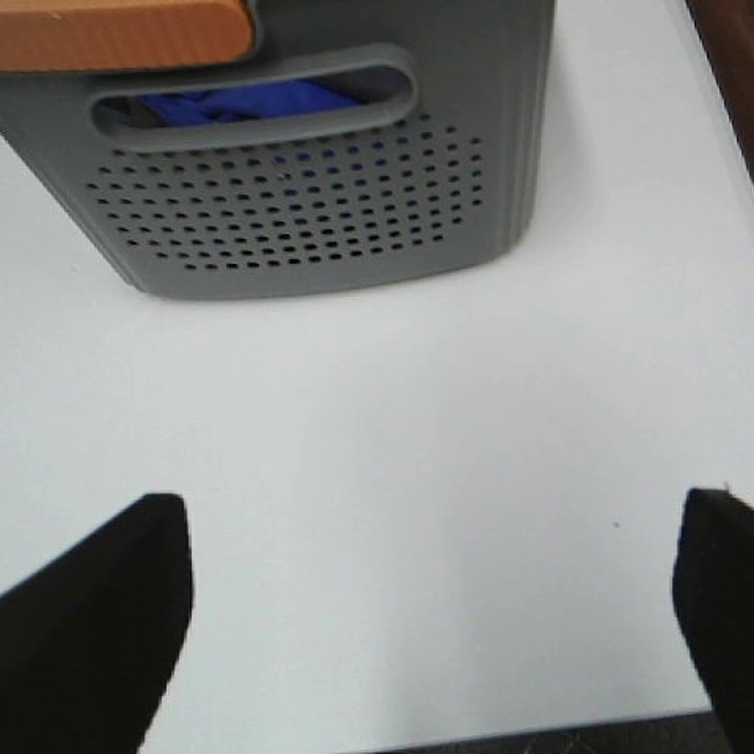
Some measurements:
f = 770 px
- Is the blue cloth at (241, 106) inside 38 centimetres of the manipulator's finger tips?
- Yes
